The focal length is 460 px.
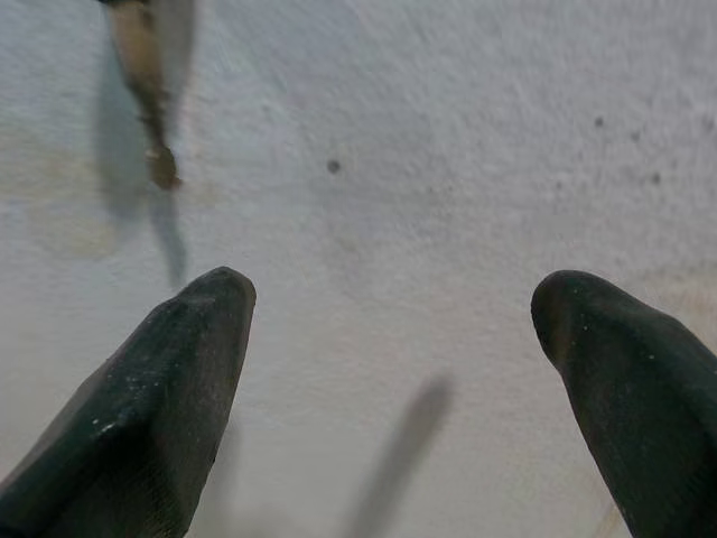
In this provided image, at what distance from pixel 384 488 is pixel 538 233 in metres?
0.152

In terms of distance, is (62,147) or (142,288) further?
(142,288)

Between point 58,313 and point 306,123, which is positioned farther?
point 58,313

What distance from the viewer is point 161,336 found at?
0.069 meters

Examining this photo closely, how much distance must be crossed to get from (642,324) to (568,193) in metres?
0.051

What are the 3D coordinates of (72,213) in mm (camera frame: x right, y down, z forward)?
(-100, -16, 156)

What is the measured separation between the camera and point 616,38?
9.4cm

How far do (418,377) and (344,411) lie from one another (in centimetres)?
4.1

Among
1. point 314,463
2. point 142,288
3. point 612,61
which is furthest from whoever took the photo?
point 314,463

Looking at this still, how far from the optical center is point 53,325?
0.196 m

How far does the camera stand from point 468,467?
0.191m

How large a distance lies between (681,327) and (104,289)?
18.2cm

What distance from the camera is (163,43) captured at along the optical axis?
0.377 feet

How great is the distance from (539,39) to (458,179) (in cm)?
3.6

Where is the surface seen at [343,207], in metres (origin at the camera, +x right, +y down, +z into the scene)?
(-0.005, -0.015, 0.131)

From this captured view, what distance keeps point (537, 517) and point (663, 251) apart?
14.2 centimetres

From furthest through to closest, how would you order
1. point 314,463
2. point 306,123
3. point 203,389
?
point 314,463 > point 306,123 > point 203,389

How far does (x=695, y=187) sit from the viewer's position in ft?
0.353

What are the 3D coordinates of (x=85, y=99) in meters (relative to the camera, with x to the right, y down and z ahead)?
(-0.078, -0.046, 0.129)

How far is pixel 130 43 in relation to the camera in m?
0.112

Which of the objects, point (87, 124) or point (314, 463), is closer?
point (87, 124)

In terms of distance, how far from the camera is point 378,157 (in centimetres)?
12.1

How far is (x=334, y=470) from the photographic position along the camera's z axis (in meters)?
0.214
